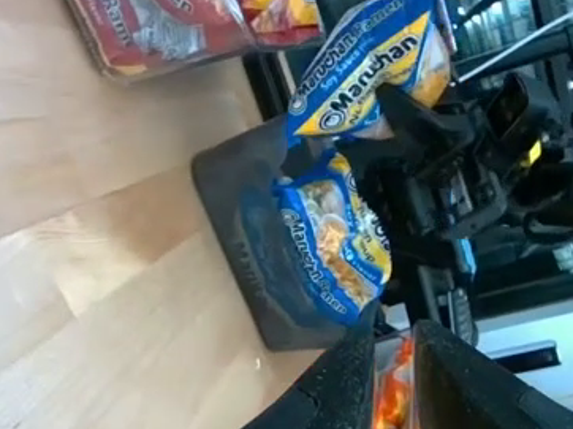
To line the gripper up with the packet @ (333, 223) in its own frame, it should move 0.019 m left and 0.061 m down.
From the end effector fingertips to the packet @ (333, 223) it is 0.291 m.
